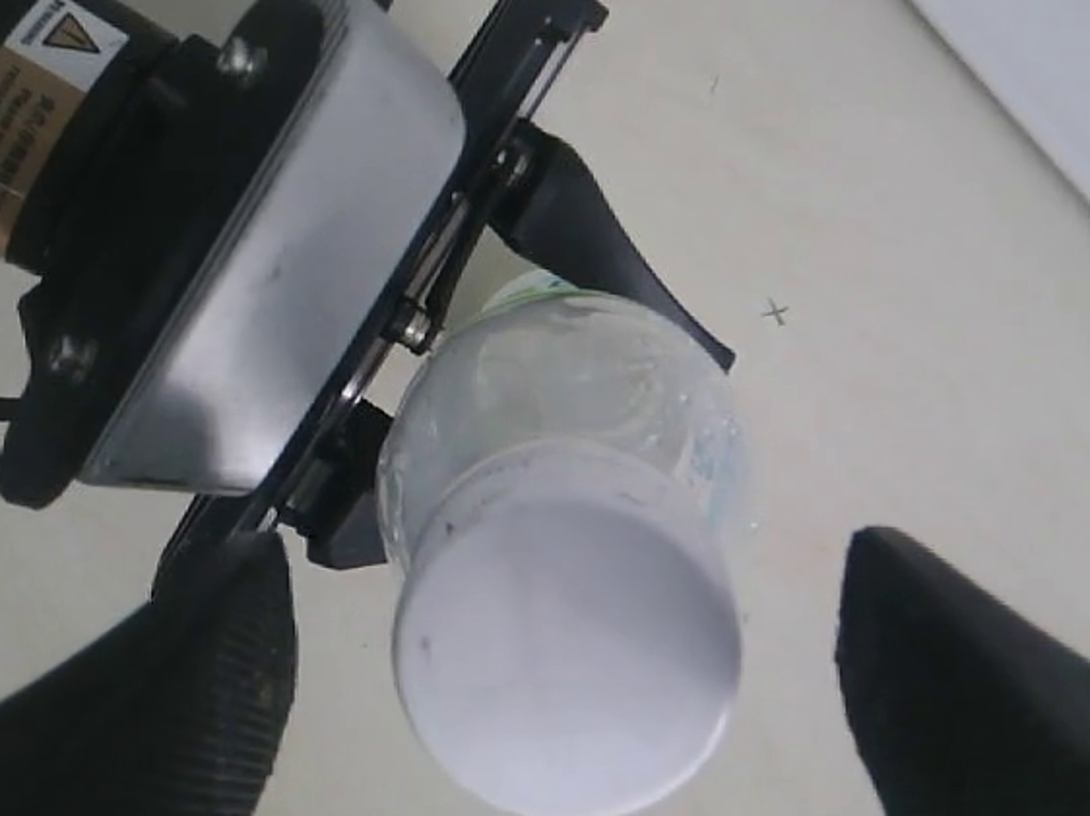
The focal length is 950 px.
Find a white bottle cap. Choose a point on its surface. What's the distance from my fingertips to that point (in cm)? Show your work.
Where the fingertips would meet: pixel (572, 603), depth ≈ 12.0 cm
White bottle cap: pixel (569, 652), depth ≈ 10.9 cm
Ahead = object depth - fingertip depth = 10.9 - 12.0 = -1.1 cm
Right of the fingertips ≈ -0.1 cm
Down from the fingertips ≈ 0.2 cm
Straight-line distance = sqrt(ahead^2 + right^2 + down^2) = sqrt((-1.1)^2 + (-0.1)^2 + 0.2^2) = 1.1 cm
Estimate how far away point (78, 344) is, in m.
0.13
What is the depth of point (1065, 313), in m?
0.33
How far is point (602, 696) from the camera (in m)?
0.11
